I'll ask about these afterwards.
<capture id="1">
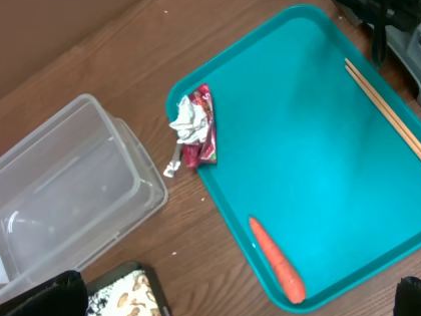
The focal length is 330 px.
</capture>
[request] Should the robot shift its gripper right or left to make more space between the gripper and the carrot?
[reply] left
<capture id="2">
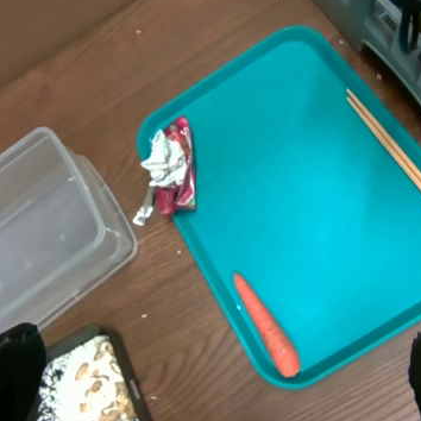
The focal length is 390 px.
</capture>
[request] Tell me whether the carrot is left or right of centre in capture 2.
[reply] right
